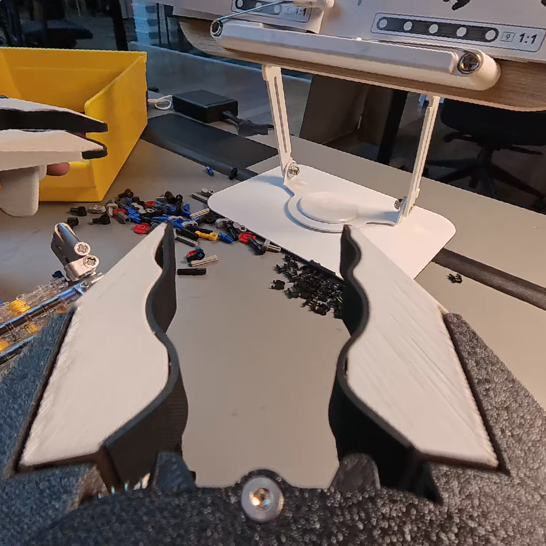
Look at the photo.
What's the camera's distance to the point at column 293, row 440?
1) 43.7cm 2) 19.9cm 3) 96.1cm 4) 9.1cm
2) 19.9cm
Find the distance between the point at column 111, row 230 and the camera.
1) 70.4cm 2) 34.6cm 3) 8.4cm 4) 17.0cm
2) 34.6cm
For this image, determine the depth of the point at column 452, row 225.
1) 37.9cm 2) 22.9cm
1) 37.9cm
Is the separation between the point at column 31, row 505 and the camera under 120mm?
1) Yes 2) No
1) Yes
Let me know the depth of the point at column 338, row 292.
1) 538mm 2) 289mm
2) 289mm
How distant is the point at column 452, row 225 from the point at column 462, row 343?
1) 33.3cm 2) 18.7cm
1) 33.3cm
